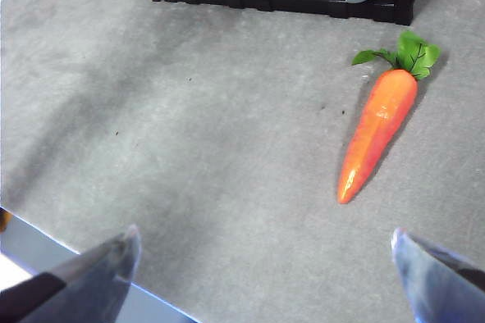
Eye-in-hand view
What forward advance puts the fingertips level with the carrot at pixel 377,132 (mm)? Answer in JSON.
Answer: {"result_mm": 222}
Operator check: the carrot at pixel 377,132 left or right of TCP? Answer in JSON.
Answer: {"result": "right"}
